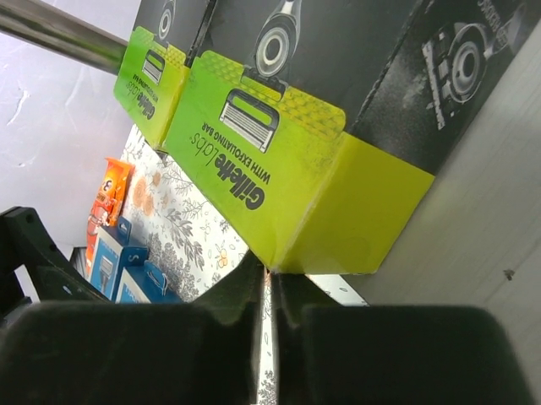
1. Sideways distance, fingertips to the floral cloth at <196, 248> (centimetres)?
7.6 centimetres left.
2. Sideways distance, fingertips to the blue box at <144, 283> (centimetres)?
13.7 centimetres left.
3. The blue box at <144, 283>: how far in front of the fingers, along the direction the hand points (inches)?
About 3.4 inches.
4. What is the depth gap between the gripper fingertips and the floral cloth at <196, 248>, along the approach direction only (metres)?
About 0.107 metres.
